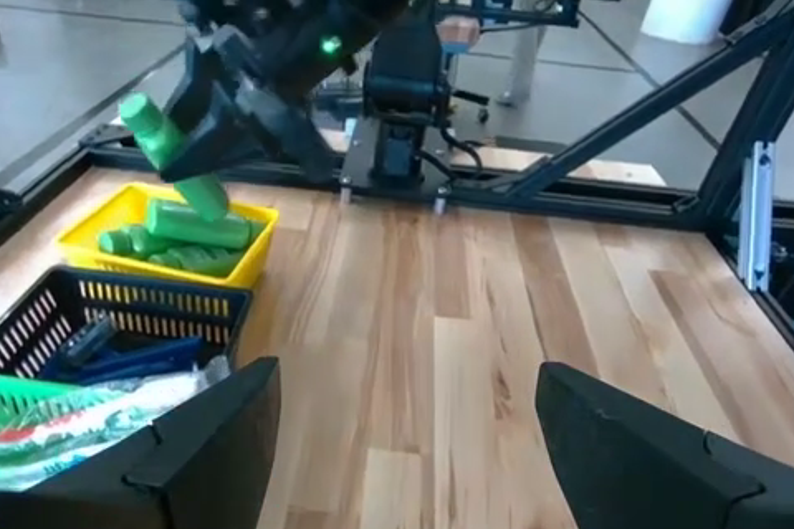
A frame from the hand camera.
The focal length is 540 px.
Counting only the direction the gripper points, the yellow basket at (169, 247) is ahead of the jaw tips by 328 millimeters.
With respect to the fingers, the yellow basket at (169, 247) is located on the left.
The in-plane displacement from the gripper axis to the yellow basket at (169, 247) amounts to 169 millimeters left and 52 millimeters down.
